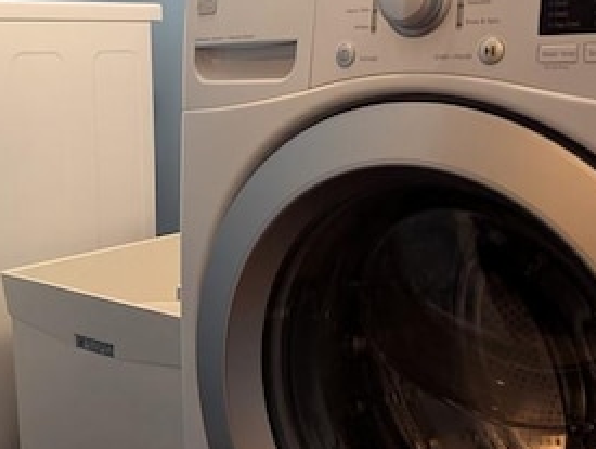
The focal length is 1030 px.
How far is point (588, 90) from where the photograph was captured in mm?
801

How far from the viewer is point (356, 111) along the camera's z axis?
0.92 m

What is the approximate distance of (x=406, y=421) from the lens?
1112mm

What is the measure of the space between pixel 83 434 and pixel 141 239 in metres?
0.53

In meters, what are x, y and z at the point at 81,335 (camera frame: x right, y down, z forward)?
(-0.30, 0.15, 1.41)

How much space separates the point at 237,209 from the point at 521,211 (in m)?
0.28

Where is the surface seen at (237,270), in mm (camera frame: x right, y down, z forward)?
(-60, 44, 1022)

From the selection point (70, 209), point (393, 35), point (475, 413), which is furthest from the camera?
point (70, 209)

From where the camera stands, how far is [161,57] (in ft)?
6.81

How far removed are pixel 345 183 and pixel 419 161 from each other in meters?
0.09

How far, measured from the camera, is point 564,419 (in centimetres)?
101

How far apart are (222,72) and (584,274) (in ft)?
1.34

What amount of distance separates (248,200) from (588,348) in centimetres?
34

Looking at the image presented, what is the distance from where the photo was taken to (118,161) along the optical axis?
1.84 metres

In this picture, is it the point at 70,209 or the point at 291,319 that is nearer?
the point at 291,319

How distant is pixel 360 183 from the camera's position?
948mm

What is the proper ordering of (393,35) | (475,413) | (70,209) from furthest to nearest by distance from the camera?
(70,209) > (475,413) > (393,35)

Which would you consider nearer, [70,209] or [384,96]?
[384,96]

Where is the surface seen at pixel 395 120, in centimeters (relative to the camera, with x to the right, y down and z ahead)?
(8, -9, 89)

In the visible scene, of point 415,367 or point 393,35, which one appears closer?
point 393,35

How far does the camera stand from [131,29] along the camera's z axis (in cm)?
184

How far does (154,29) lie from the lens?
206 cm

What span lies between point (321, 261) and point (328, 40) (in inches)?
9.2
